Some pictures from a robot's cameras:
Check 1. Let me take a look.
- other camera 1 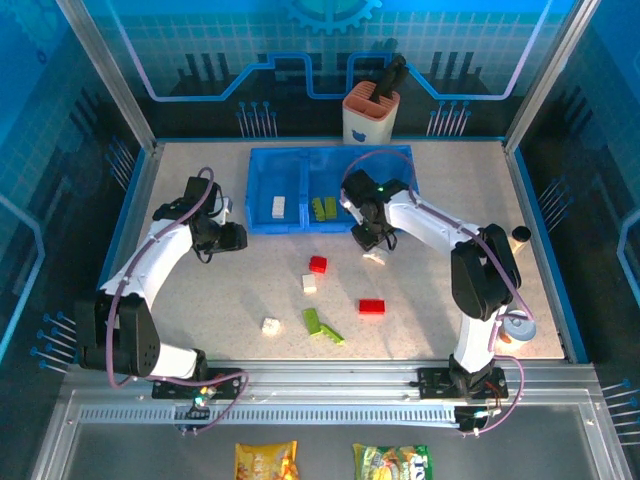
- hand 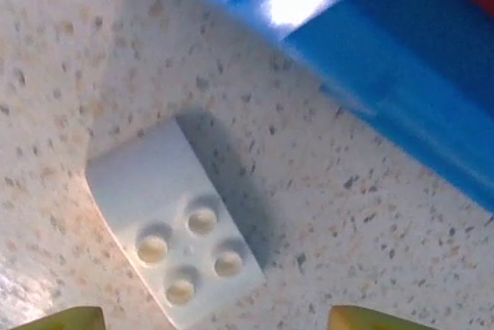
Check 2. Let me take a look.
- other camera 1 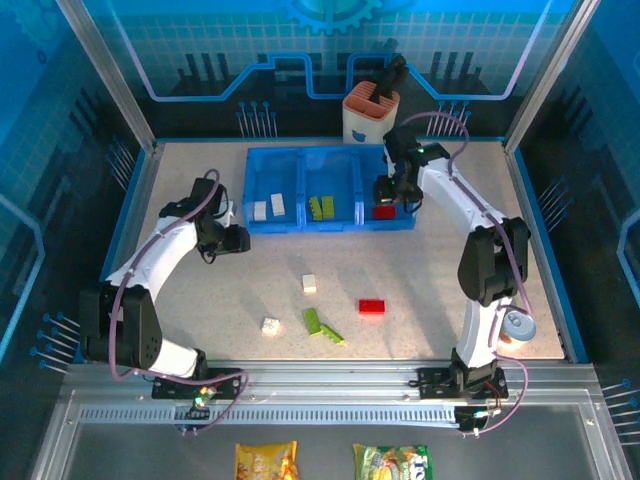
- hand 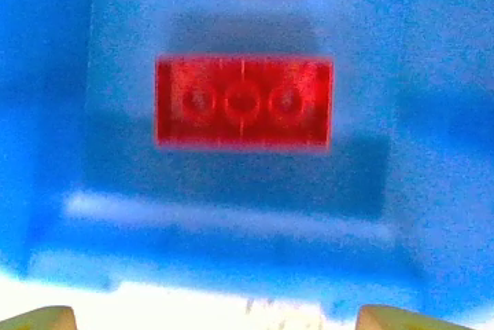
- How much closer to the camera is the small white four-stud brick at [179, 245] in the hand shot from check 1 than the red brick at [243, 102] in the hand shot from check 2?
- 4.2 centimetres
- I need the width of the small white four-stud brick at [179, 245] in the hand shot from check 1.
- ~3.1 centimetres
